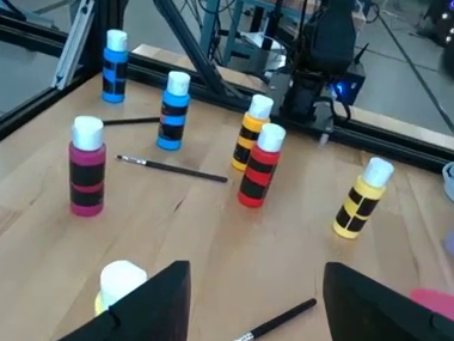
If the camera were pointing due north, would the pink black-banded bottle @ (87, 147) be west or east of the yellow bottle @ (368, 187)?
west

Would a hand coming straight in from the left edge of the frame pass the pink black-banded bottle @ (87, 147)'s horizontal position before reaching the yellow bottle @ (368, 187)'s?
yes

